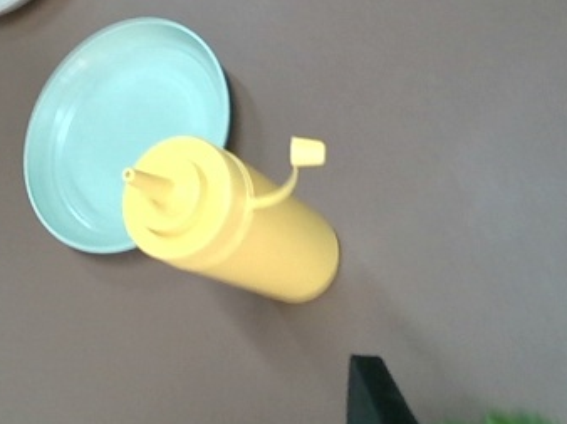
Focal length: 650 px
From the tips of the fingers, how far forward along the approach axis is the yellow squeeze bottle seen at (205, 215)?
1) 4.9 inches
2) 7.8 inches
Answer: 1
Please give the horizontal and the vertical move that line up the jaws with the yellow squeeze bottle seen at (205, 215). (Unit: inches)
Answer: 0.4 inches right, 0.4 inches up
